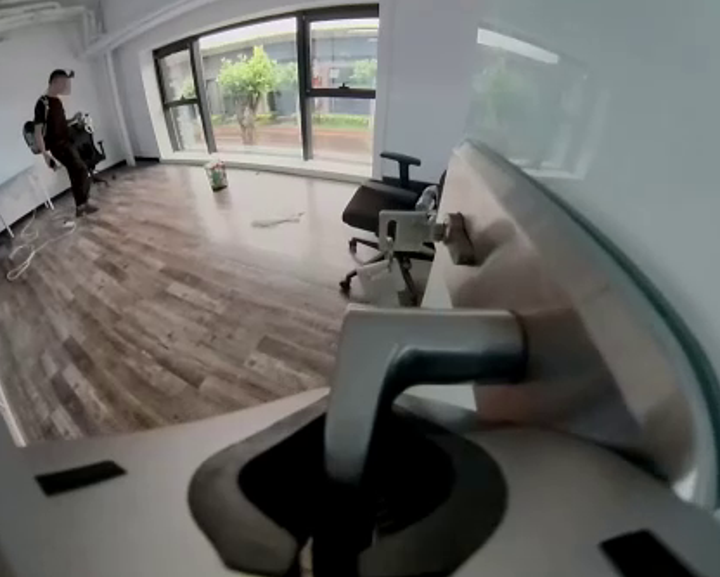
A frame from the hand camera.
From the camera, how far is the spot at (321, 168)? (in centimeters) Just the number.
281.1

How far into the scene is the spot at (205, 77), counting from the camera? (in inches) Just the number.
103.2

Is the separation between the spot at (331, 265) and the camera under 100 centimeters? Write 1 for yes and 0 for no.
0

